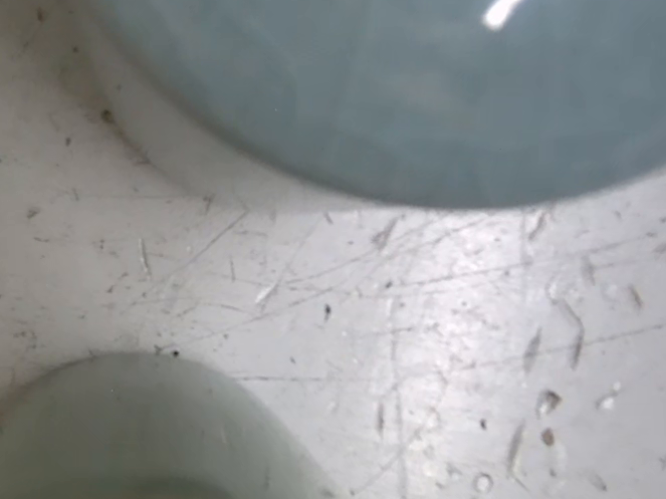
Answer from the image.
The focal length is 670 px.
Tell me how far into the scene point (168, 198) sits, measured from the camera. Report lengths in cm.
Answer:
13.2 centimeters, roughly.
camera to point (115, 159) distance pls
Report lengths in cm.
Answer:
Maybe 12.8 centimeters.
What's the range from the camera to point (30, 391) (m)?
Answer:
Roughly 0.123 meters.
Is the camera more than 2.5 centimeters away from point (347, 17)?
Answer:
yes
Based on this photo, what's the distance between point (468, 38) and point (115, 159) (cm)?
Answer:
About 9.2 centimeters apart.
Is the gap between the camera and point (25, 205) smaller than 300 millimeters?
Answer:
yes
